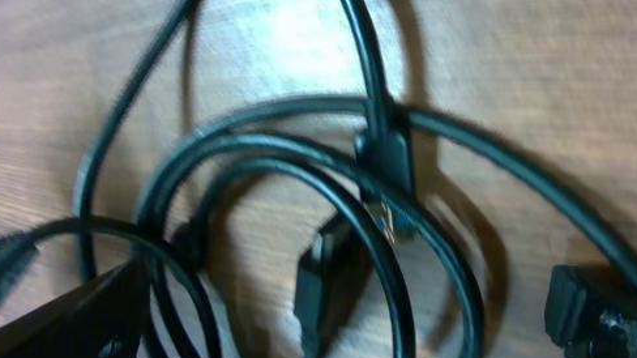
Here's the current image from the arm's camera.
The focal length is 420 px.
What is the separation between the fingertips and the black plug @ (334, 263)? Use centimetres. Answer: 2.3
